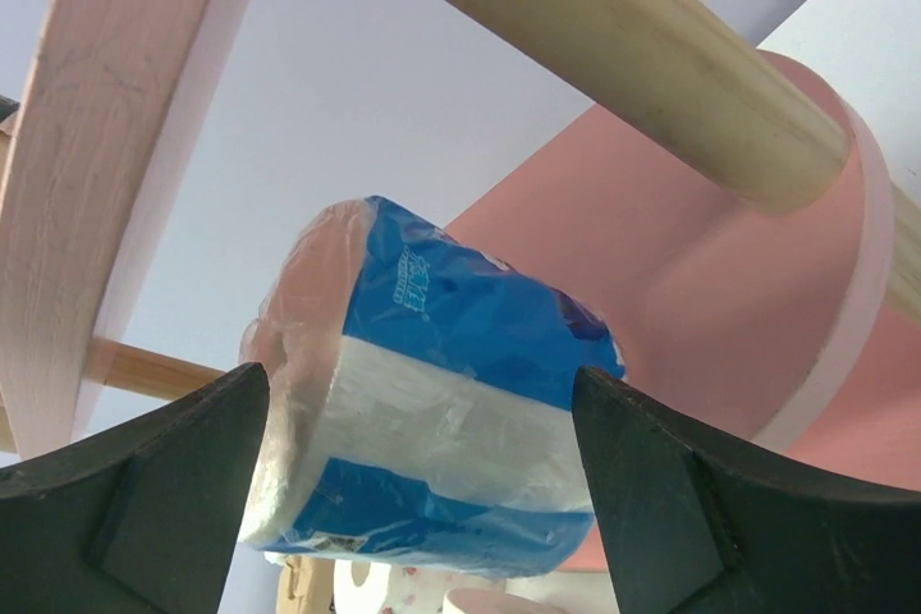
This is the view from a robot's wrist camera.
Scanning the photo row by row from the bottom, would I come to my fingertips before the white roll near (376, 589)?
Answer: No.
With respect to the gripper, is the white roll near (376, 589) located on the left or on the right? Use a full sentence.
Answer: The white roll near (376, 589) lies to the gripper's left.
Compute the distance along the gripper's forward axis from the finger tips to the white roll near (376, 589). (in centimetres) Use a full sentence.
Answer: The forward offset of the white roll near (376, 589) from the gripper's fingertips along the approach axis is 2.7 centimetres.
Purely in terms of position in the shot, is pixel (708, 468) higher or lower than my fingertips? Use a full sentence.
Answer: In the shot, pixel (708, 468) appears lower than the fingertips.
